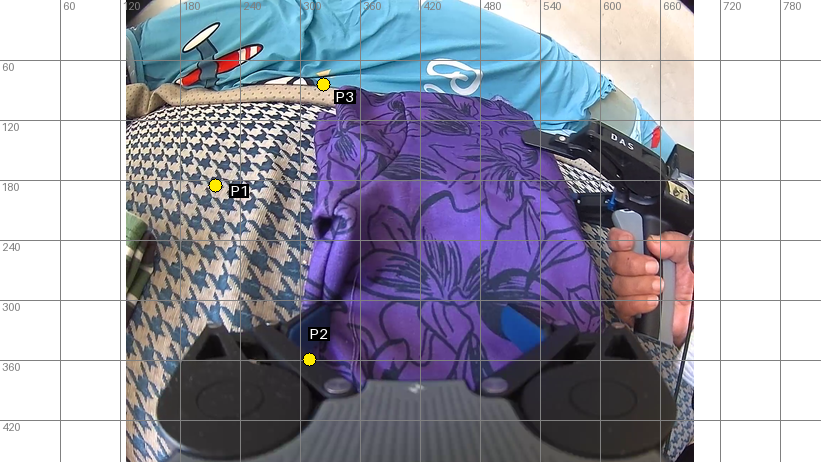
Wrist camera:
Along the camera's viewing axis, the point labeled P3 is 27.2 centimetres out.
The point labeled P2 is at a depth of 6.9 centimetres.
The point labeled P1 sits 17.7 centimetres from the camera.
